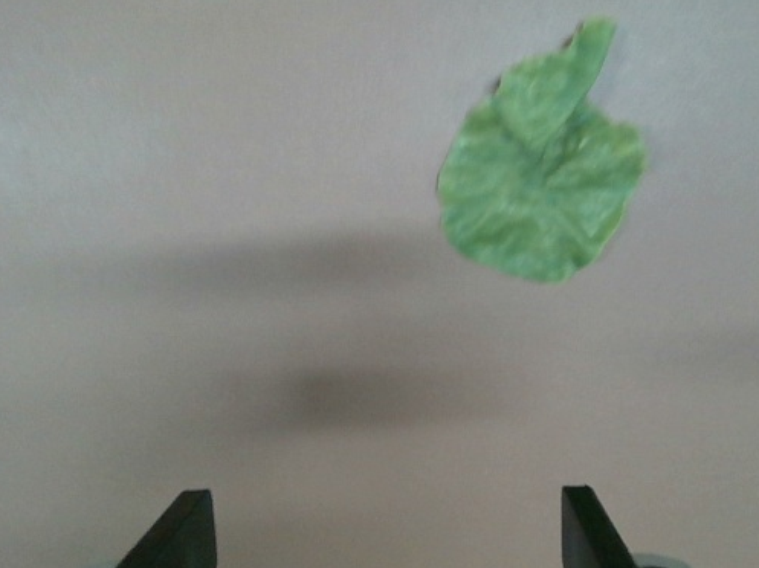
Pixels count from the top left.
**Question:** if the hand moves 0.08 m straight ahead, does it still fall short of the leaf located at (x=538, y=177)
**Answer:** Yes

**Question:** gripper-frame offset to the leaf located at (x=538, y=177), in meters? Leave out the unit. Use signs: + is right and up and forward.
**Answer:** +0.074, +0.097, +0.175

